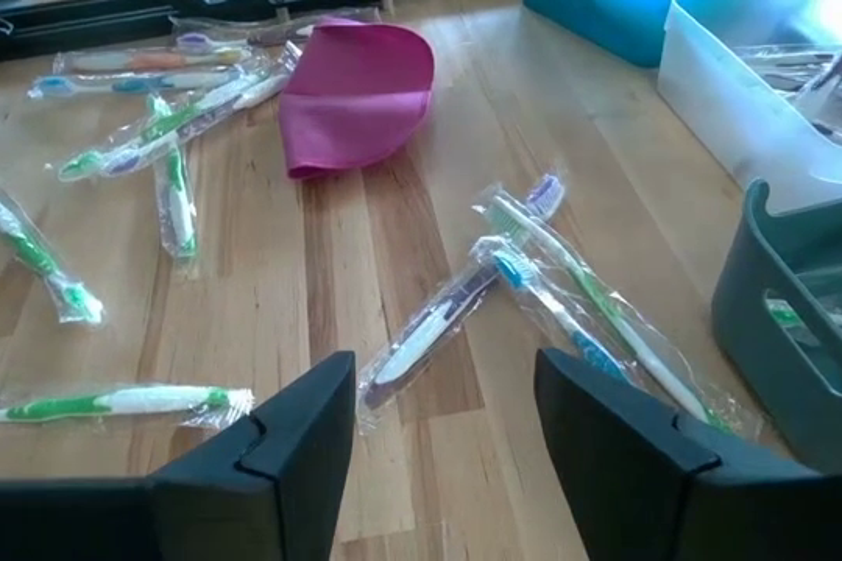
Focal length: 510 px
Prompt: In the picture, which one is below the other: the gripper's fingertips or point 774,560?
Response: Point 774,560

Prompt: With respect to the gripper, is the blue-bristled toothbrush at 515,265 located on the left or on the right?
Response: right

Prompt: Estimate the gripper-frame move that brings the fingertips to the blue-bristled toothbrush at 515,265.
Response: Right 0.050 meters, then down 0.037 meters, then forward 0.173 meters

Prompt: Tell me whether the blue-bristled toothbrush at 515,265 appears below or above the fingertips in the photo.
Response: Above

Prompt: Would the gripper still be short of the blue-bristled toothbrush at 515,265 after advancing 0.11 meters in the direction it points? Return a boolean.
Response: True

